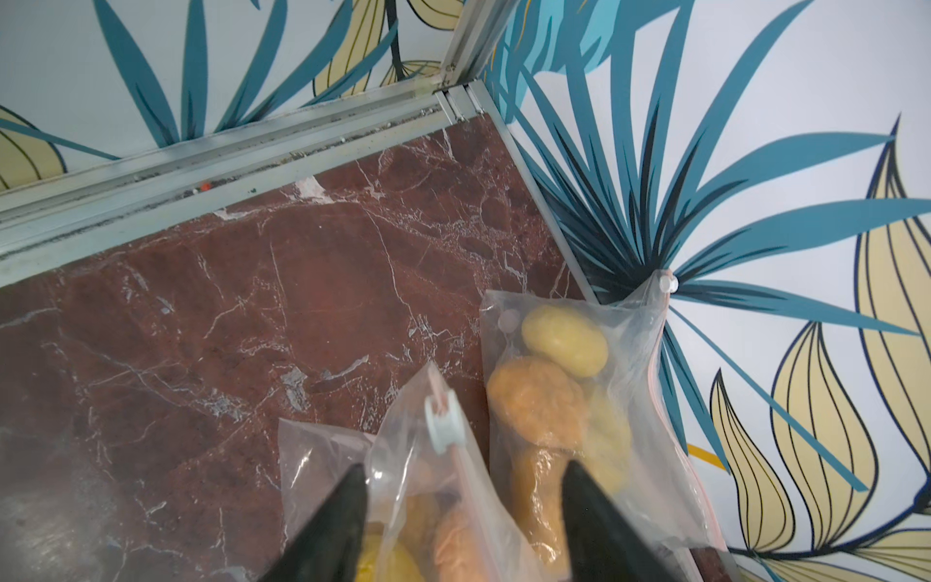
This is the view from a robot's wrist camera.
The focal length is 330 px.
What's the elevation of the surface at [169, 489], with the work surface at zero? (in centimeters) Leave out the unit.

0.0

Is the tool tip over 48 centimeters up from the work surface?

No

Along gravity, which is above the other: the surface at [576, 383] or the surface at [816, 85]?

surface at [816, 85]

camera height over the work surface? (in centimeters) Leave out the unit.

29.0

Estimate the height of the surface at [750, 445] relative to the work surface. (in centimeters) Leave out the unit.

6.9

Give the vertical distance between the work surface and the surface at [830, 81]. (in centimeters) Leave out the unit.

22.0

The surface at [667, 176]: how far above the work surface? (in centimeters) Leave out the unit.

11.7

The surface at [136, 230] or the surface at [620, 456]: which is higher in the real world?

surface at [620, 456]

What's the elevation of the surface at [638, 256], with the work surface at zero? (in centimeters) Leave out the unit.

5.7

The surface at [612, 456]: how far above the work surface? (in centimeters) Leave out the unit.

5.0

